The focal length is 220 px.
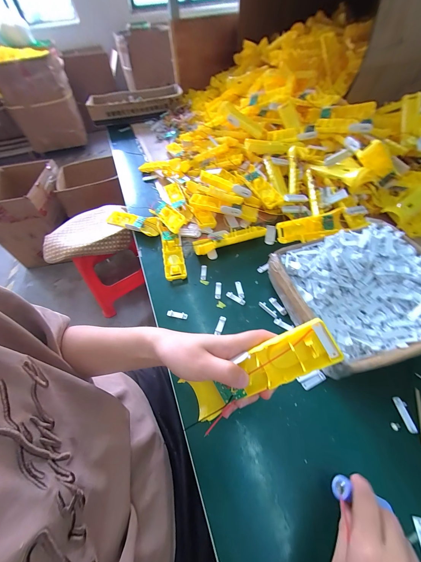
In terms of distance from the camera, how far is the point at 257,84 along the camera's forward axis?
2.853 feet

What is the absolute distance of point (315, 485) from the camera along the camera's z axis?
0.276m

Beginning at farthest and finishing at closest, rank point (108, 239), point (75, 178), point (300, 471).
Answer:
1. point (75, 178)
2. point (108, 239)
3. point (300, 471)

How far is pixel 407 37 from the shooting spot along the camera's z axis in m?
0.695

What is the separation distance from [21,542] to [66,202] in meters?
1.552

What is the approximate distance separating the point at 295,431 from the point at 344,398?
8.6 cm

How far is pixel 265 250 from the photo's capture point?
0.507 metres

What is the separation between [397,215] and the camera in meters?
0.489

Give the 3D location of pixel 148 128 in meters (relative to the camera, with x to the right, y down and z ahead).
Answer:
(-0.287, -0.706, 0.982)

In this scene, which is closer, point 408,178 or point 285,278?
point 285,278

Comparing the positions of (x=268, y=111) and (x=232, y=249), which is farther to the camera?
(x=268, y=111)

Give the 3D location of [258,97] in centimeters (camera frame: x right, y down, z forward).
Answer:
(14.5, -56.5, 66.2)

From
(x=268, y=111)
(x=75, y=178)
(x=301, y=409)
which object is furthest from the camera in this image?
(x=75, y=178)

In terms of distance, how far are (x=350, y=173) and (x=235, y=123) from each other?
0.384 meters

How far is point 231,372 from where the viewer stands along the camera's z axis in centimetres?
21.2

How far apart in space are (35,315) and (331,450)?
40.6cm

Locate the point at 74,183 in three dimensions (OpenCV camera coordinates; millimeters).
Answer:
(-967, -697, 1515)

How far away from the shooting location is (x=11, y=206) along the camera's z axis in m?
1.174

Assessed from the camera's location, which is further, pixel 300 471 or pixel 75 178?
pixel 75 178

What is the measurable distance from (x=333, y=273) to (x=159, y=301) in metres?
0.312

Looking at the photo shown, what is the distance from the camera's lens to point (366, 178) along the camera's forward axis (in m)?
0.481

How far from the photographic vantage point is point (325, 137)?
598 mm

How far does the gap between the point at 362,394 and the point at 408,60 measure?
0.954 m
